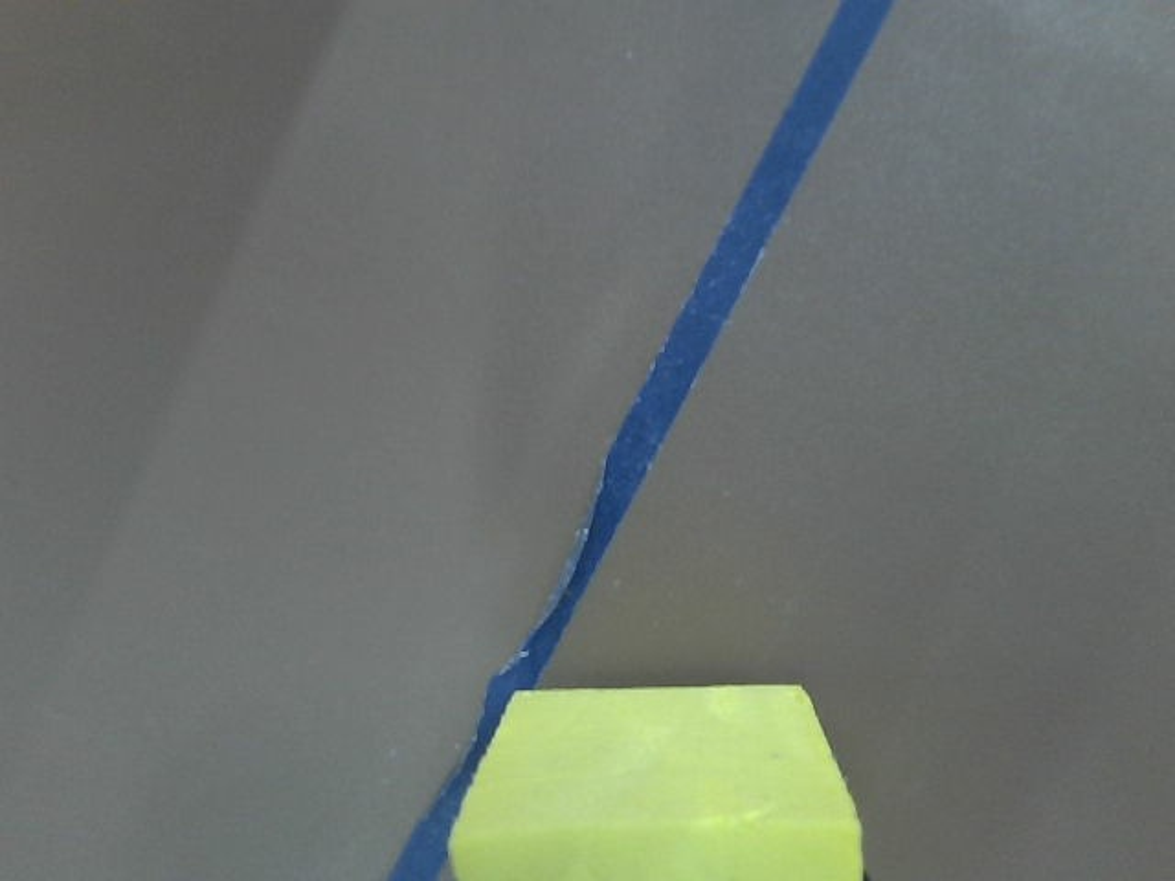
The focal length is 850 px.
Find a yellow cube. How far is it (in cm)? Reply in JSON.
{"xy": [601, 784], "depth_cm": 13.1}
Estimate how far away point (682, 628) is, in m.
0.195
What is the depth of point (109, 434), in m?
0.207
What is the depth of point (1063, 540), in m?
0.187
